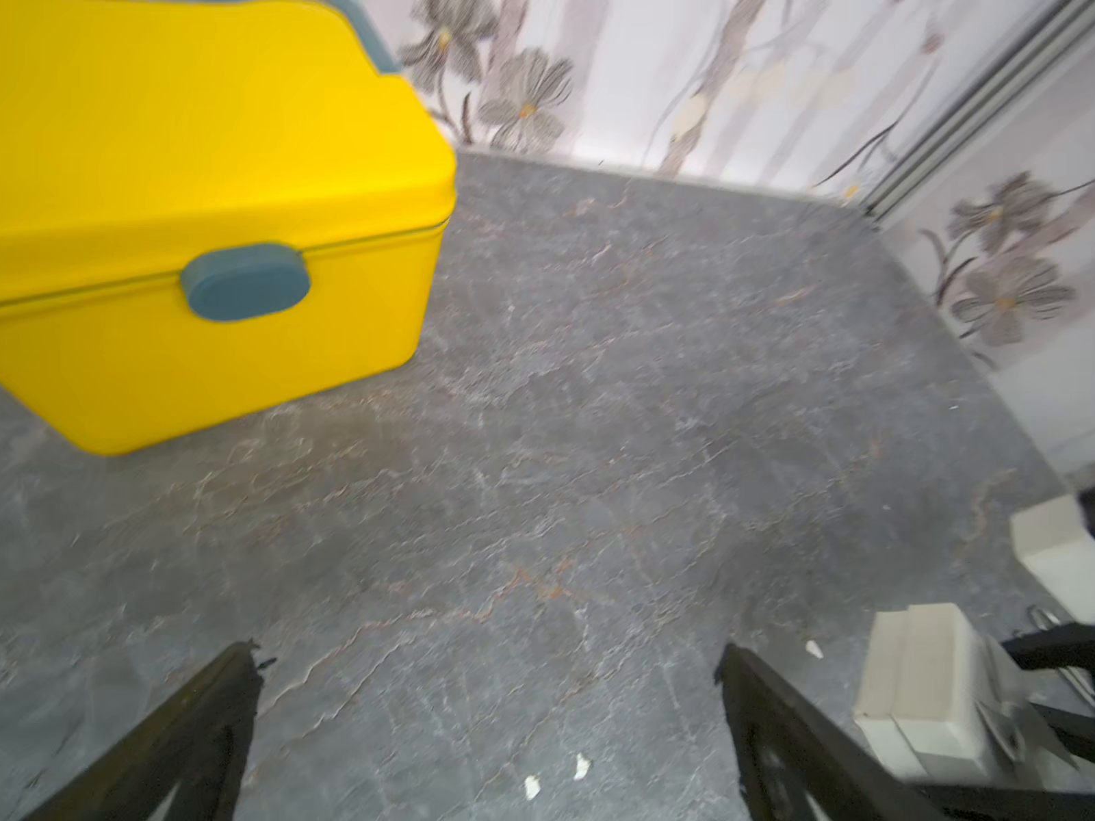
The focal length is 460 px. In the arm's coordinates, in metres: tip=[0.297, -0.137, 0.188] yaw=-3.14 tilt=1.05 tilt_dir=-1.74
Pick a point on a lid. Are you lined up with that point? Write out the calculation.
Lid: pixel (69, 144)
Where the gripper would land if lowered vertically: (390, 692)
Error right in the picture ≈ -0.143 m
Error up in the picture ≈ 0.149 m
Picture right, in the arm's axes = (cos(yaw), sin(yaw)) = (cos(-3.14), sin(-3.14)) = (-1.000, -0.002)
Picture up, in the arm's axes = (-sin(yaw), cos(yaw)) = (0.002, -1.000)
Move = error right * picture right + error up * picture up = -0.143 * (-1.000, -0.002) + 0.149 * (0.002, -1.000) = (0.143, -0.149) m
New position = tip + move = (0.297, -0.137) + (0.143, -0.149) = (0.440, -0.286) m
Distance to move = sqrt(0.143^2 + (-0.149)^2) = 0.207 m
Lined up (within 0.02 m)? 0.207 >= 0.02, so no
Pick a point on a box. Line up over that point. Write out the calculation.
Box: pixel (146, 195)
Where the gripper would land if lowered vertically: (390, 692)
Error right in the picture ≈ -0.115 m
Error up in the picture ≈ 0.135 m
Picture right, in the arm's axes = (cos(yaw), sin(yaw)) = (cos(-3.14), sin(-3.14)) = (-1.000, -0.002)
Picture up, in the arm's axes = (-sin(yaw), cos(yaw)) = (0.002, -1.000)
Move = error right * picture right + error up * picture up = -0.115 * (-1.000, -0.002) + 0.135 * (0.002, -1.000) = (0.115, -0.135) m
New position = tip + move = (0.297, -0.137) + (0.115, -0.135) = (0.412, -0.272) m
Distance to move = sqrt(0.115^2 + (-0.135)^2) = 0.177 m
Lined up before the move (within 0.02 m)? 0.177 >= 0.02, so no
